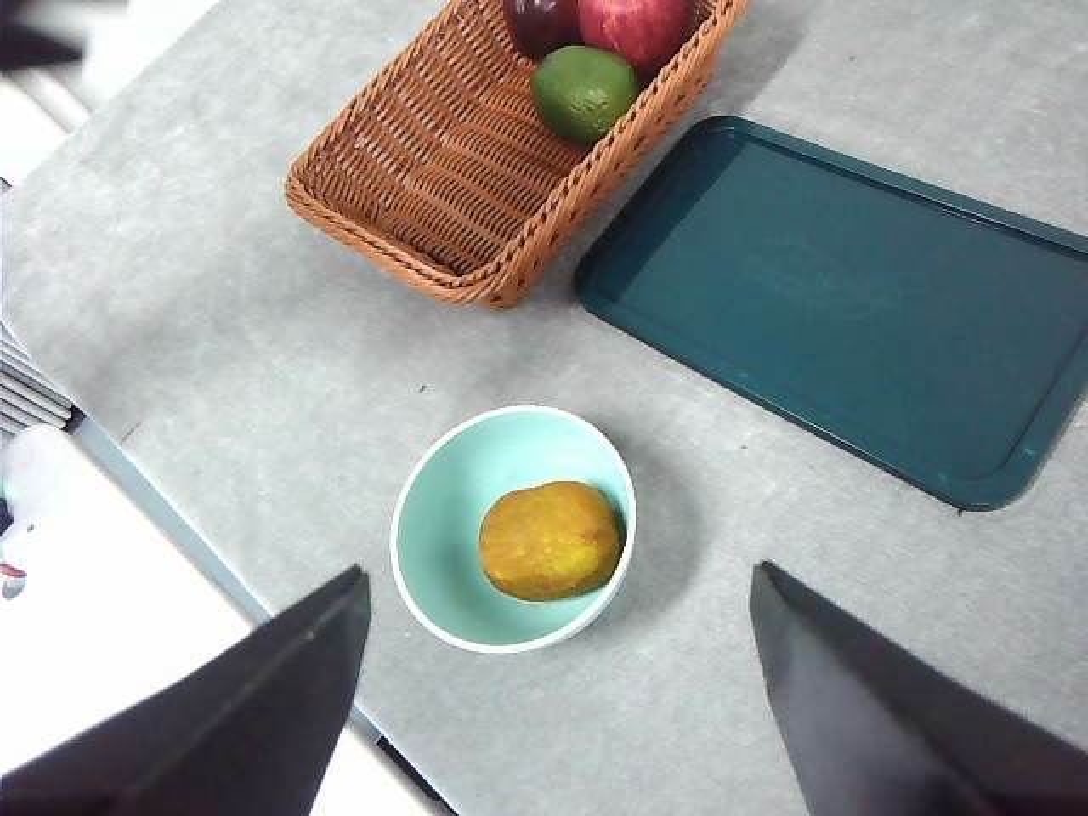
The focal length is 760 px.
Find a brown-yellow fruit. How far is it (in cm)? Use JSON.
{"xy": [551, 541], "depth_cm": 36.2}
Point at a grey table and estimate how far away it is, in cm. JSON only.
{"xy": [223, 322], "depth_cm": 54.4}
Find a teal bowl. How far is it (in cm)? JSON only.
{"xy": [444, 531], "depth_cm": 39.3}
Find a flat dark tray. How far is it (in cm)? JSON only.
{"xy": [850, 305], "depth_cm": 41.8}
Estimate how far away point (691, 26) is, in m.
0.490
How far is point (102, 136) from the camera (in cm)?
69.0
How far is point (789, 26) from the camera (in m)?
0.529
